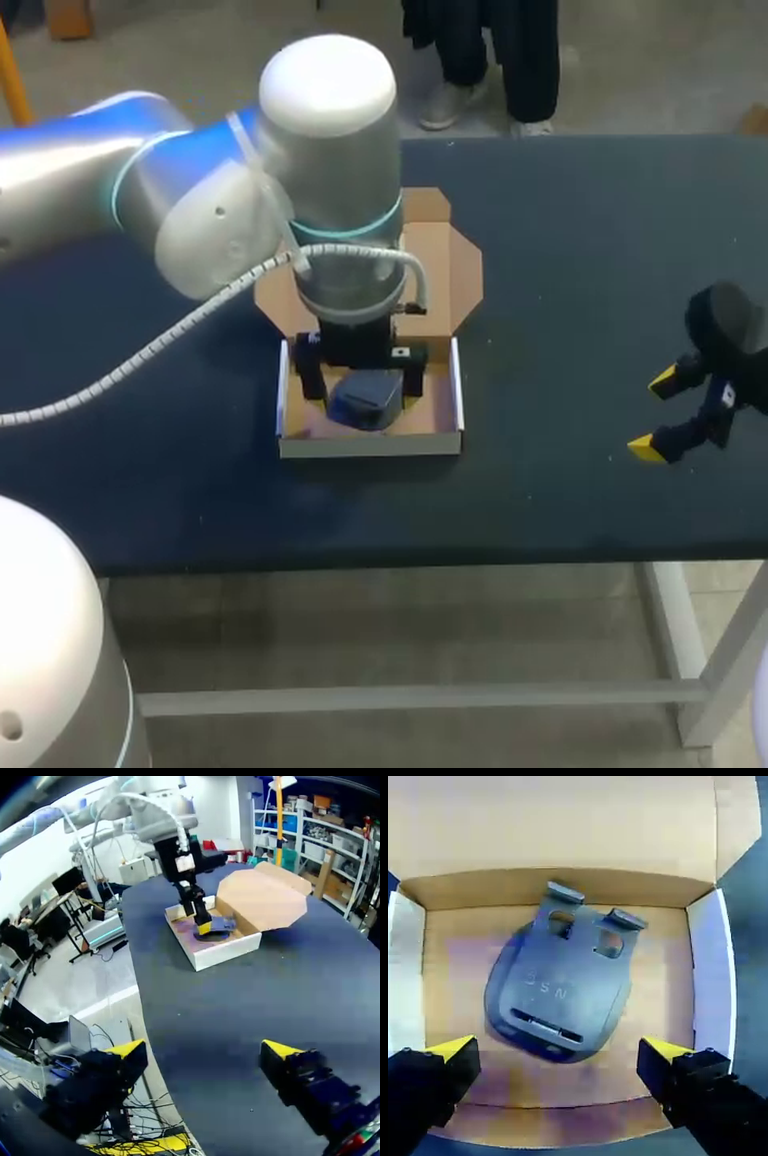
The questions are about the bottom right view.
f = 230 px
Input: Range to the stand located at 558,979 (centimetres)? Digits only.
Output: 11.4
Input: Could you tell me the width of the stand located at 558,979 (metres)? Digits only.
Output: 0.073
